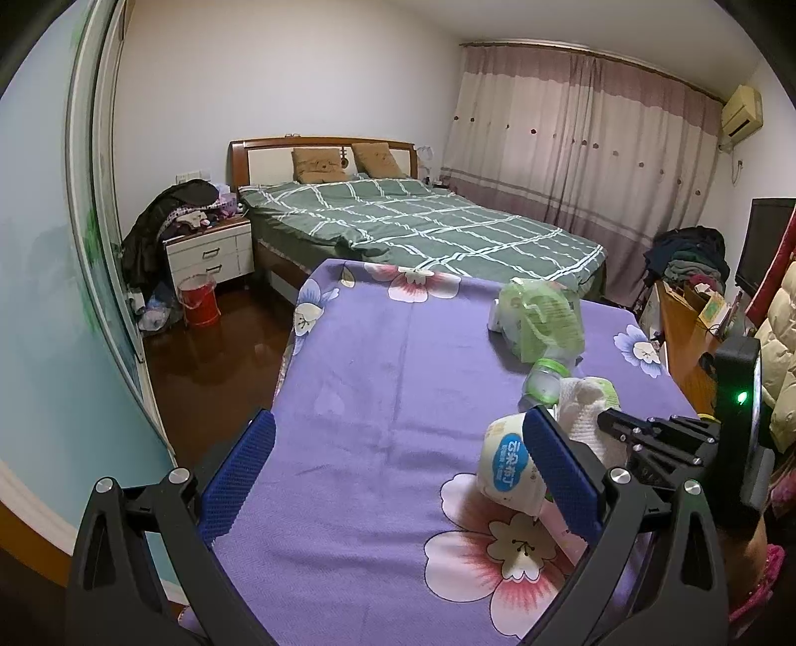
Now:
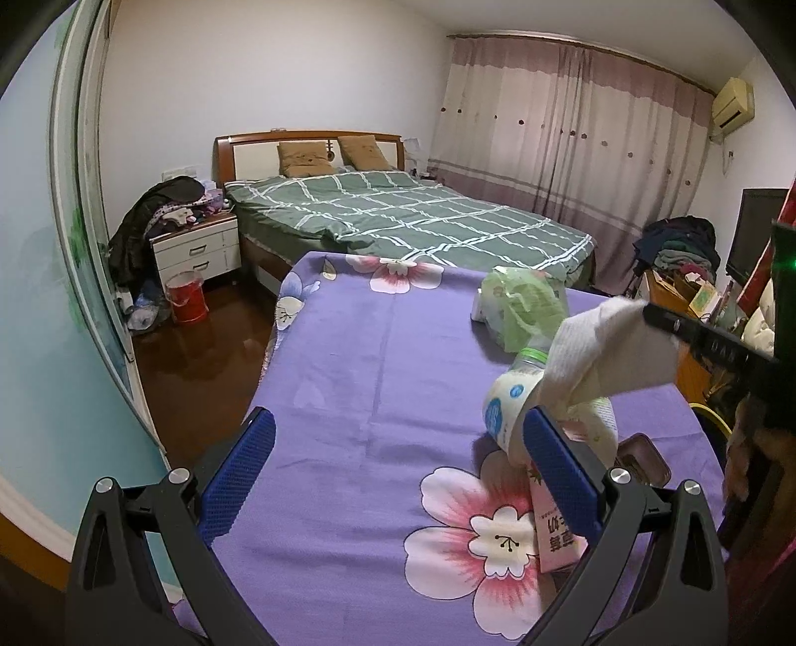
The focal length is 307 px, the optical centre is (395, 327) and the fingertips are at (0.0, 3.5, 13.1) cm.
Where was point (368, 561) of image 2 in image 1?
[386, 565]
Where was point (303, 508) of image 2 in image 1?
[322, 513]
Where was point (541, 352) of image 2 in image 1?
[556, 362]
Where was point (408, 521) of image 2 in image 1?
[426, 525]
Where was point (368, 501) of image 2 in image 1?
[386, 507]
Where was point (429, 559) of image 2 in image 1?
[448, 562]
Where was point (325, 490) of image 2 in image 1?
[343, 496]
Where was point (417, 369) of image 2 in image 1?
[435, 378]
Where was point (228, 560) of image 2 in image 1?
[244, 563]
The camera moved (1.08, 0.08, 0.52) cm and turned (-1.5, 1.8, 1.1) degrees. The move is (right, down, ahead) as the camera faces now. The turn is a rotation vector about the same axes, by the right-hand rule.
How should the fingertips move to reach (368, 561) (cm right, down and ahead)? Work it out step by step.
In image 1: (386, 565)
Lens distortion: too large to triangulate
Estimated depth ≈ 16.7 cm
Right of the camera ≈ -1.9 cm
Down from the camera ≈ 16.4 cm
From the fingertips = (right, down, depth) - fingertips = (-1.9, 16.4, 16.7) - (0.0, 3.5, 13.1) = (-1.9, 12.9, 3.6) cm
Would closing now pinch that exact spot? no
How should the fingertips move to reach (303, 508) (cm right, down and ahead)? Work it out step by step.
In image 1: (322, 513)
Lens distortion: too large to triangulate
Estimated depth ≈ 19.6 cm
Right of the camera ≈ -7.0 cm
Down from the camera ≈ 13.8 cm
From the fingertips = (right, down, depth) - fingertips = (-7.0, 13.8, 19.6) - (0.0, 3.5, 13.1) = (-7.0, 10.3, 6.5) cm
Would closing now pinch that exact spot? no
